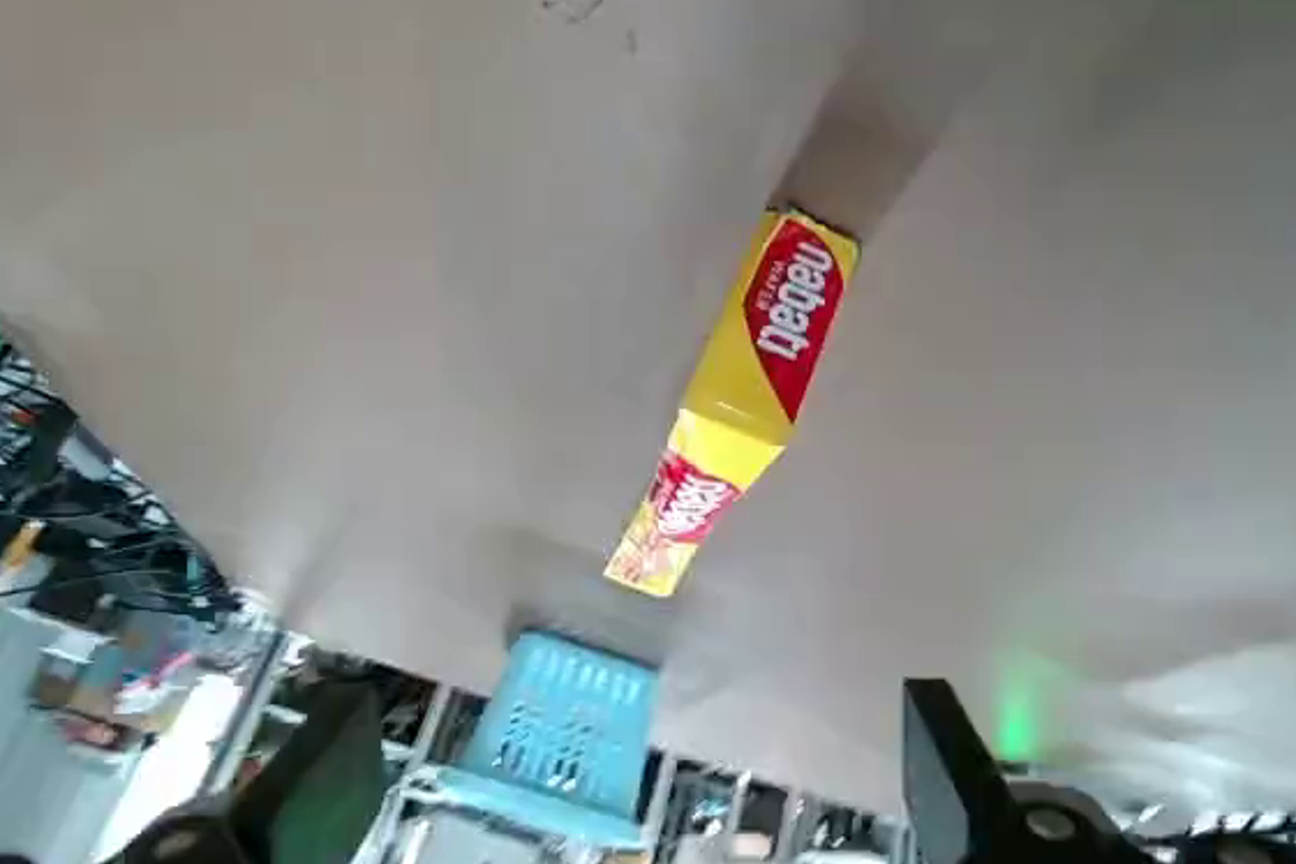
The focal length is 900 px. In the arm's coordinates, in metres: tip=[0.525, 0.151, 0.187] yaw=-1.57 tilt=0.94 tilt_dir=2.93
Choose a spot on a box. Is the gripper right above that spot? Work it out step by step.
Box: at (735, 396)
Spot straight below the gripper: (845, 15)
Gap right in the picture ≈ -0.010 m
Gap up in the picture ≈ -0.085 m
Picture right, in the arm's axes = (cos(yaw), sin(yaw)) = (cos(-1.57), sin(-1.57)) = (0.001, -1.000)
Picture up, in the arm's axes = (-sin(yaw), cos(yaw)) = (1.000, 0.001)
Move = gap right * picture right + gap up * picture up = -0.010 * (0.001, -1.000) + (-0.085) * (1.000, 0.001) = (-0.085, 0.010) m
Target = tip + move = (0.525, 0.151) + (-0.085, 0.010) = (0.440, 0.161) m
Distance to move = sqrt((-0.085)^2 + 0.010^2) = 0.086 m
Lined up (within 0.02 m)? 0.086 >= 0.02, so no
